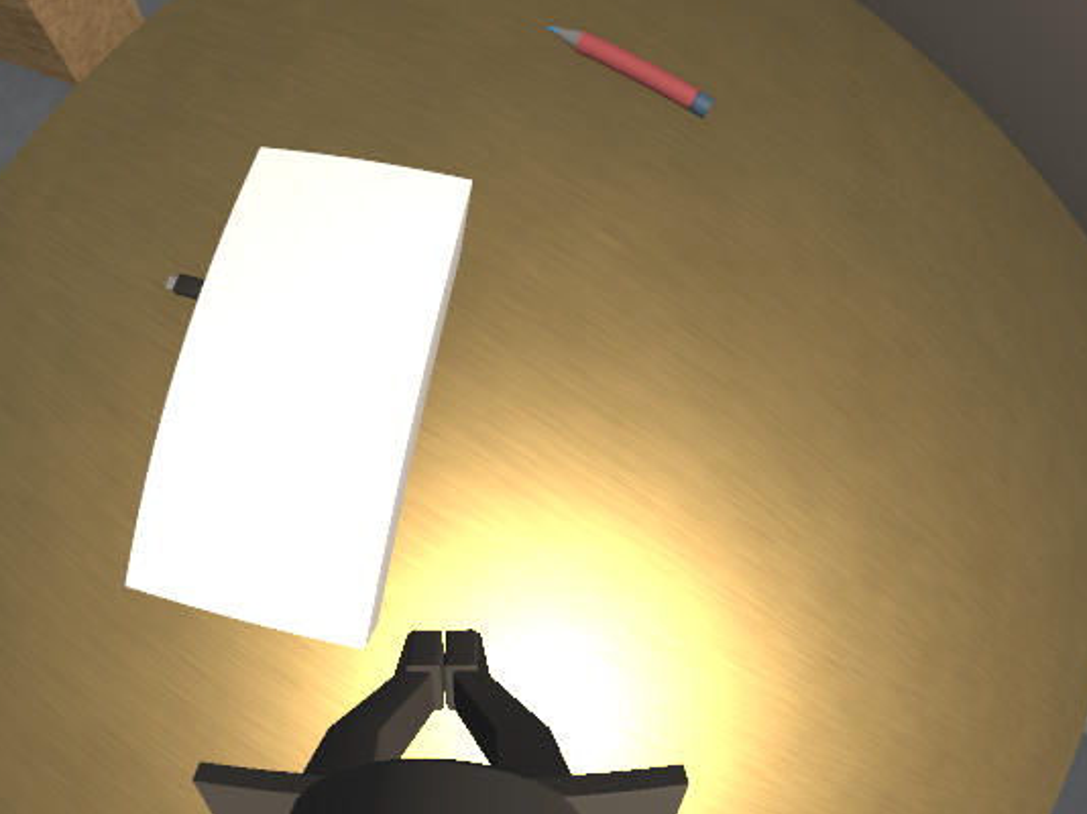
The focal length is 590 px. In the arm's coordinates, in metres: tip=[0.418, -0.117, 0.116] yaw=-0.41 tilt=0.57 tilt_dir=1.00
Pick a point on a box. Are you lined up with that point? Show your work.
Box: pixel (302, 395)
Where the gripper would land: (432, 601)
Error right in the picture ≈ -0.051 m
Error up in the picture ≈ 0.084 m
Picture right, in the arm's axes = (cos(yaw), sin(yaw)) = (cos(-0.41), sin(-0.41)) = (0.917, -0.399)
Picture up, in the arm's axes = (-sin(yaw), cos(yaw)) = (0.399, 0.917)
Move = error right · picture right + error up · picture up = -0.051 · (0.917, -0.399) + 0.084 · (0.399, 0.917) = (-0.013, 0.097) m
Goal = tip + move = (0.418, -0.117) + (-0.013, 0.097) = (0.405, -0.020) m
Distance to move = √((-0.013)² + 0.097²) = 0.098 m
Lined up (within 0.02 m)? 0.098 ≥ 0.02, so no
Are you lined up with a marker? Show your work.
Marker: pixel (638, 70)
Where the gripper would land: (432, 601)
Error right in the picture ≈ 0.135 m
Error up in the picture ≈ 0.339 m
Picture right, in the arm's axes = (cos(yaw), sin(yaw)) = (cos(-0.41), sin(-0.41)) = (0.917, -0.399)
Picture up, in the arm's axes = (-sin(yaw), cos(yaw)) = (0.399, 0.917)
Move = error right · picture right + error up · picture up = 0.135 · (0.917, -0.399) + 0.339 · (0.399, 0.917) = (0.259, 0.257) m
Goal = tip + move = (0.418, -0.117) + (0.259, 0.257) = (0.677, 0.140) m
Distance to move = √(0.259² + 0.257²) = 0.365 m
Lined up (within 0.02 m)? 0.365 ≥ 0.02, so no
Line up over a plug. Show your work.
Plug: pixel (186, 285)
Where the gripper would land: (432, 601)
Error right in the picture ≈ -0.135 m
Error up in the picture ≈ 0.166 m
Picture right, in the arm's axes = (cos(yaw), sin(yaw)) = (cos(-0.41), sin(-0.41)) = (0.917, -0.399)
Picture up, in the arm's axes = (-sin(yaw), cos(yaw)) = (0.399, 0.917)
Move = error right · picture right + error up · picture up = -0.135 · (0.917, -0.399) + 0.166 · (0.399, 0.917) = (-0.058, 0.206) m
Goal = tip + move = (0.418, -0.117) + (-0.058, 0.206) = (0.360, 0.089) m
Distance to move = √((-0.058)² + 0.206²) = 0.214 m
Lined up before the move (within 0.02 m)? 0.214 ≥ 0.02, so no
